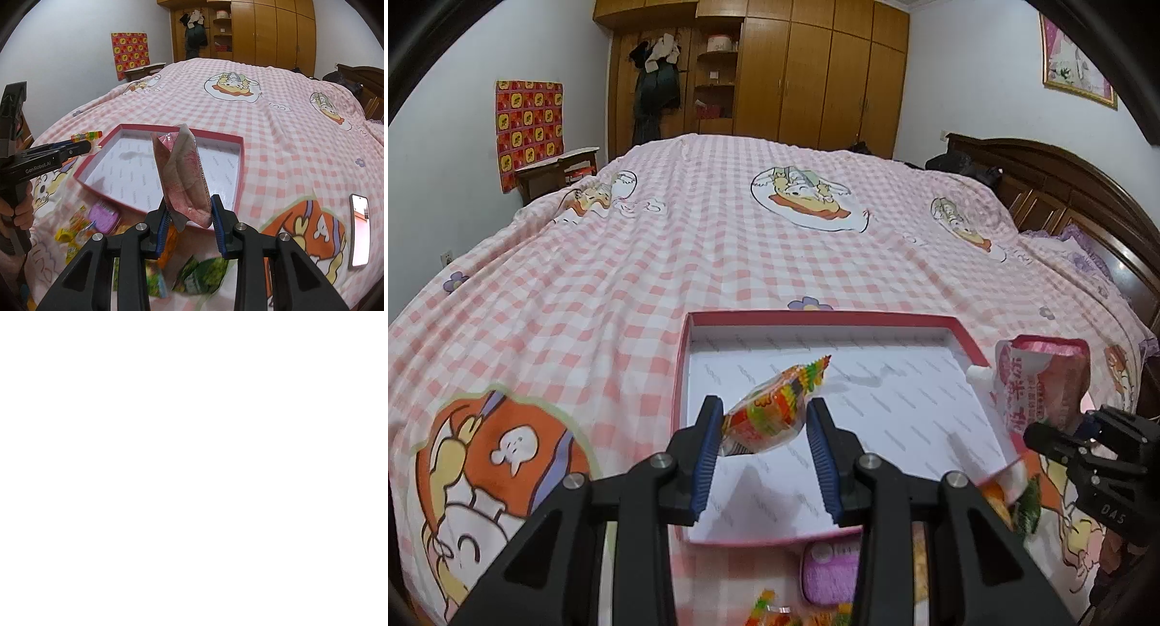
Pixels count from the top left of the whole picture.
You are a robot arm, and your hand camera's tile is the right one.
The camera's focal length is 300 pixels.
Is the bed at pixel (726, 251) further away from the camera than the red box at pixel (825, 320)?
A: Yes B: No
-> A
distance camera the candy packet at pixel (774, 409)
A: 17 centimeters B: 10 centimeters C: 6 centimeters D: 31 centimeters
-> B
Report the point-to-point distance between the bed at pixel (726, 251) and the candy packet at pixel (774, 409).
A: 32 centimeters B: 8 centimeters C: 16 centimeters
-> A
